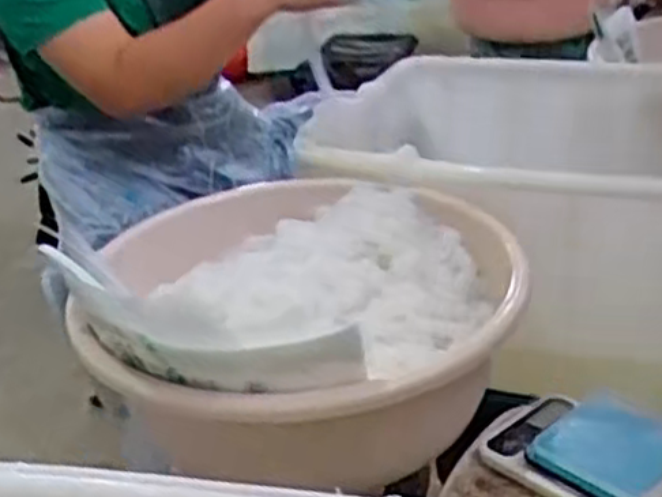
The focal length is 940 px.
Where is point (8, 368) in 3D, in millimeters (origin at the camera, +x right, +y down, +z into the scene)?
(-521, 195, 1551)

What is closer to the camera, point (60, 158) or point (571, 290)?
point (571, 290)

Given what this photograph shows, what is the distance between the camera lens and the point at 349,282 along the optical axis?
99.4 cm

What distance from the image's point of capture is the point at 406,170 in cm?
111.3

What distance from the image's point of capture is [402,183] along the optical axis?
1.118 meters

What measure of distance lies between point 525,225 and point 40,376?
2.760 feet

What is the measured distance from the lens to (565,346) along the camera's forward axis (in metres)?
1.155

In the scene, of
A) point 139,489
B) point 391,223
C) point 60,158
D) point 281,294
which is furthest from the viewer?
point 60,158

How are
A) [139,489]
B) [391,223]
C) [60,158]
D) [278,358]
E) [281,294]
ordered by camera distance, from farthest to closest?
[60,158] > [391,223] > [281,294] > [278,358] > [139,489]

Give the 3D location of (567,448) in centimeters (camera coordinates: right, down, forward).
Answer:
(22.1, 18.7, 86.6)

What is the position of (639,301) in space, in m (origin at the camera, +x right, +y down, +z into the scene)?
(0.370, 0.063, 1.112)

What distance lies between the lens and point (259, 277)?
3.127 ft

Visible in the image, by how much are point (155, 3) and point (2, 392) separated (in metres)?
0.669

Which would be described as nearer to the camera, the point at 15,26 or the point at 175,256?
the point at 175,256

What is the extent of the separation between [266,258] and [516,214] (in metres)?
0.294

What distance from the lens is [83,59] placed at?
1.322 m

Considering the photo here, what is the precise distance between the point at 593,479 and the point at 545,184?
0.363 m

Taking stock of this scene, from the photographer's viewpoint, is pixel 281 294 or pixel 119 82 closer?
pixel 281 294

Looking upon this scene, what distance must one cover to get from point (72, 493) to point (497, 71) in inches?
38.80

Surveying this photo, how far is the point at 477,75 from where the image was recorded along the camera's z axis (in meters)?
1.404

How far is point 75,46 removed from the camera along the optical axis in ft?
4.261

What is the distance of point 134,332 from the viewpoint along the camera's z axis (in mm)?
780

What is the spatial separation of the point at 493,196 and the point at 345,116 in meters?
0.468
